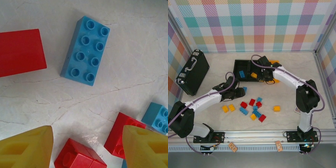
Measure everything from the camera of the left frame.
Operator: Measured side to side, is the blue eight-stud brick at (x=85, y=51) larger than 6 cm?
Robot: no
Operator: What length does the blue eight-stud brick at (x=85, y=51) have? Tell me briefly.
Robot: Roughly 6.2 cm at its longest.
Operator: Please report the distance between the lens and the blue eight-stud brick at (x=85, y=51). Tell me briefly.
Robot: 14.7 cm or so.
